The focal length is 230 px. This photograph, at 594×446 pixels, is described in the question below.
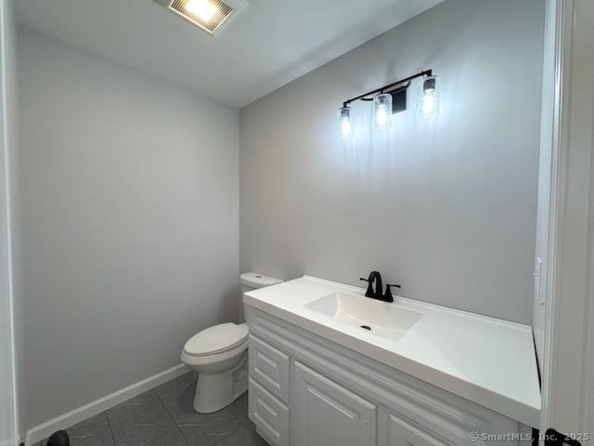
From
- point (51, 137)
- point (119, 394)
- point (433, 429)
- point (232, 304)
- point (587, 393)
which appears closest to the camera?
point (587, 393)

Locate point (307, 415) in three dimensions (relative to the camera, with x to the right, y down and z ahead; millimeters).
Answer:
(51, 920, 1114)

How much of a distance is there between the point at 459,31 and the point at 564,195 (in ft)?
3.78

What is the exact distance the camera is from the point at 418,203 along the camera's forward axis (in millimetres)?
1281

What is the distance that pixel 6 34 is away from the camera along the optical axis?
2.61 feet

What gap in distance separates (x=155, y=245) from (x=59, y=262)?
1.77ft

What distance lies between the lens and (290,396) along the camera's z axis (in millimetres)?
1187

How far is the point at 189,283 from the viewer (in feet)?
6.75

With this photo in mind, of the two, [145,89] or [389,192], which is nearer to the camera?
[389,192]

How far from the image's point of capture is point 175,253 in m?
1.97

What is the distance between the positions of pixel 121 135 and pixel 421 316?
225 centimetres

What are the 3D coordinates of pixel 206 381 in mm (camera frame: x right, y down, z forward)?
(-634, 1108, 1634)

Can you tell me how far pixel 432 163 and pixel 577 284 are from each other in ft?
3.02

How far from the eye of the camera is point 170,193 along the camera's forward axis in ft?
6.33

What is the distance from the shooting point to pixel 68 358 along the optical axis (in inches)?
59.1

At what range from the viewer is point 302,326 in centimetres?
111

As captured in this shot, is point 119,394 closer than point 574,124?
No

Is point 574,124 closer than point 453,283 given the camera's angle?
Yes

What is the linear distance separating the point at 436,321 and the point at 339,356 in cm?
50

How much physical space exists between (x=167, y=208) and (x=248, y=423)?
1656 millimetres

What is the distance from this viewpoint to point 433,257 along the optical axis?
4.06 feet

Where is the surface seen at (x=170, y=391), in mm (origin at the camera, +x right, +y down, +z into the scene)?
(-982, 1306, 1810)

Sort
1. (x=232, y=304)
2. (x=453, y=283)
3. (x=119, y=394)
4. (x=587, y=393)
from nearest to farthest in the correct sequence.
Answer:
(x=587, y=393) < (x=453, y=283) < (x=119, y=394) < (x=232, y=304)
